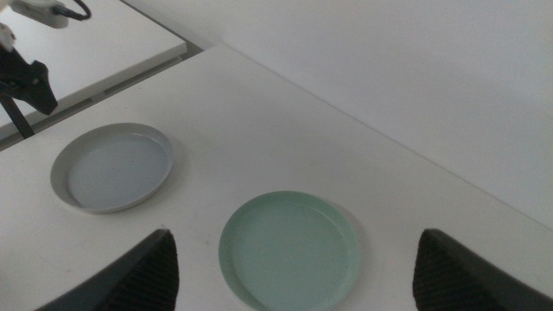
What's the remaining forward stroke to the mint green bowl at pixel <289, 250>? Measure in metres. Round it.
0.36
